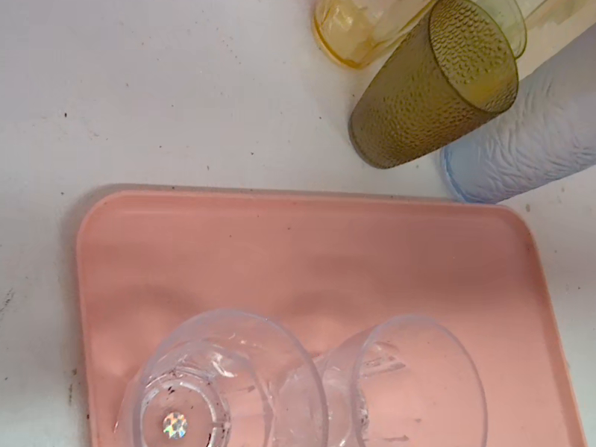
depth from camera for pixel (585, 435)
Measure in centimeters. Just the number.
42.6

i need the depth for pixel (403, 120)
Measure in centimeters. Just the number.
35.9

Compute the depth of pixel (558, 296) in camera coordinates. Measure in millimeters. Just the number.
468

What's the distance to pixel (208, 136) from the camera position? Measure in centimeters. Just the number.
33.5

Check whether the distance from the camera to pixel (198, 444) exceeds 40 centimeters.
No.

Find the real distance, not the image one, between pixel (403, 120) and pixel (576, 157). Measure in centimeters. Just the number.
12.0

